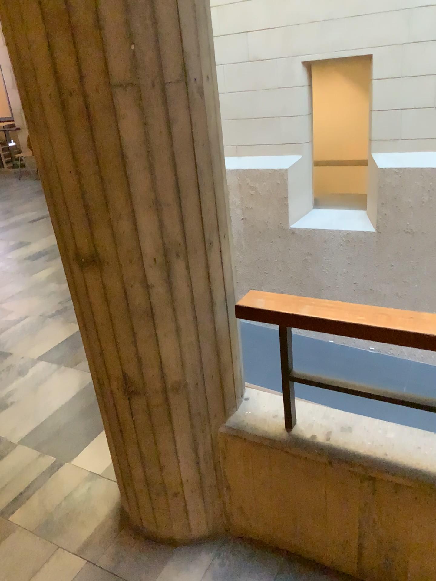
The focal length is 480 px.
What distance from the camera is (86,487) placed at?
2020 millimetres

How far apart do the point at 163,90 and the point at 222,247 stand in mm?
481

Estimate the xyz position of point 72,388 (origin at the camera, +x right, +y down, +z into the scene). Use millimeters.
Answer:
(-814, 586, 2721)

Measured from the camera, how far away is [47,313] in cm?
367

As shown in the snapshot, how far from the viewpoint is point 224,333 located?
152 cm

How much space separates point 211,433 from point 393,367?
0.63m

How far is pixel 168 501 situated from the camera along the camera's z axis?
167 cm

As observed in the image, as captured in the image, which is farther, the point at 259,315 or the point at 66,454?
the point at 66,454

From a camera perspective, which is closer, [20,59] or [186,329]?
[20,59]

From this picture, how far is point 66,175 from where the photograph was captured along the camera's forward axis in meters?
1.25

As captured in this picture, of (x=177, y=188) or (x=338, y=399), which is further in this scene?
(x=338, y=399)

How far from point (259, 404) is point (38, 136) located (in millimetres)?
1099

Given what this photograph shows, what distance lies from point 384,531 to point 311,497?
227 mm

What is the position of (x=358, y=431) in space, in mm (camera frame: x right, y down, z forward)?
(443, 460, 1508)

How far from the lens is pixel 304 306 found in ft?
4.46

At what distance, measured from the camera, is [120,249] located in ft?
4.22

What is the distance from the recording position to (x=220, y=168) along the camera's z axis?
1401mm

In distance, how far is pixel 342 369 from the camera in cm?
142

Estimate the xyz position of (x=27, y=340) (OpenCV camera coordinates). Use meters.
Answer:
(-1.30, 0.39, 3.30)

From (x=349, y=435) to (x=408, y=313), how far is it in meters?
0.48

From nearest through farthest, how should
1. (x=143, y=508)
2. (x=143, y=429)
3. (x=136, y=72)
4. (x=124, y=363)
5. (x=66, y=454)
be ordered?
(x=136, y=72) → (x=124, y=363) → (x=143, y=429) → (x=143, y=508) → (x=66, y=454)

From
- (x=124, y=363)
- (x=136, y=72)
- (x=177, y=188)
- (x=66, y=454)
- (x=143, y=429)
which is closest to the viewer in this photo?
(x=136, y=72)

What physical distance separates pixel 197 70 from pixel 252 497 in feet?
4.46
